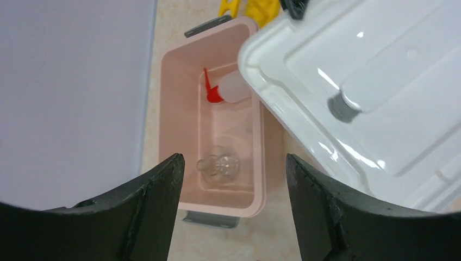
> After swapping the positions of the white lid and the red nozzle in an editor, which side of the red nozzle is the white lid on, right or left? Return JSON.
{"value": "left"}
> If you traced a finger across the picture starting from its left side, would it hit the red nozzle after the white lid? Return JSON.
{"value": "no"}
> If this photo were converted to a disparity image with closer points shown lighter, which would be lighter, the white squeeze bottle at (237, 86) or the white lid? Return JSON.
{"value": "the white lid"}
